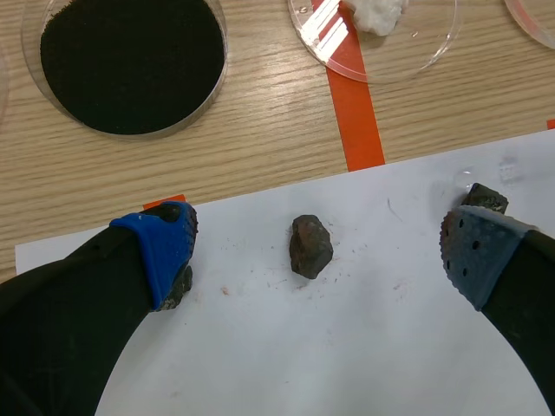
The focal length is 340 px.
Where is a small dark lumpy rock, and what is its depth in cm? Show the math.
Position in the image: (311, 246)
Endpoints: (311, 215), (311, 279)
Apparent size = 279 - 215 = 64 px
Actual size ~ 3.0 cm
Distance = focal length * actual size / apparent size = 340 * 3.0 / 64 = 15.9 cm
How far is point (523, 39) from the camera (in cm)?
18.4
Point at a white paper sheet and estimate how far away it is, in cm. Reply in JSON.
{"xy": [347, 347], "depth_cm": 17.2}
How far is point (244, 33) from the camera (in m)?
0.167
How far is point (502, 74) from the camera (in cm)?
18.3
